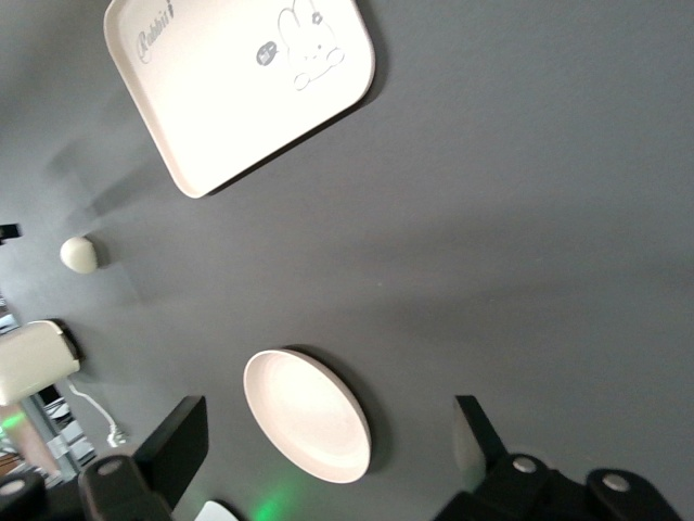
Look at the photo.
tray (x, y): (x=244, y=81)
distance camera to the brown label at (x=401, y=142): not in view
